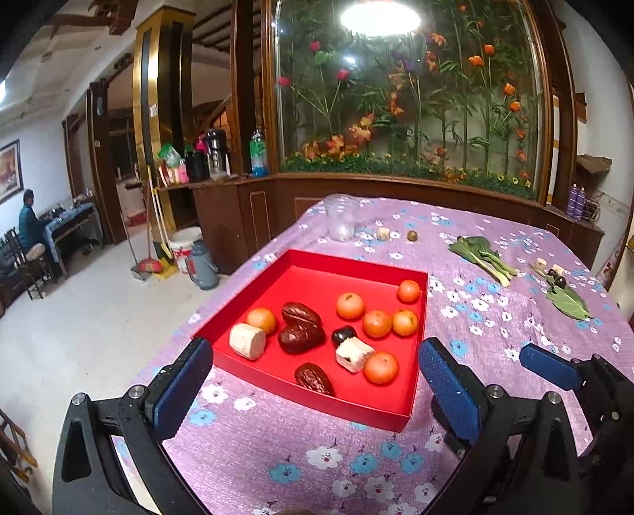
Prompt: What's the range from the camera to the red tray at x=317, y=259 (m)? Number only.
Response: 0.404

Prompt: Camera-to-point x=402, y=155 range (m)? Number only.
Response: 1.293

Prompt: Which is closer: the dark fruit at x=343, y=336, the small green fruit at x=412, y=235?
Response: dark fruit

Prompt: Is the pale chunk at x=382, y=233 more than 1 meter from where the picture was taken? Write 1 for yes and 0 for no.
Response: 0

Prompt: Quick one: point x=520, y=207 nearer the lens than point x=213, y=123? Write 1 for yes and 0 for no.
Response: 1

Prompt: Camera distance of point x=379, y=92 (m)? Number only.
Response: 1.109

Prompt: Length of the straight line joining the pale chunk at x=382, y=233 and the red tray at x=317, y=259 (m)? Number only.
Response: 0.187

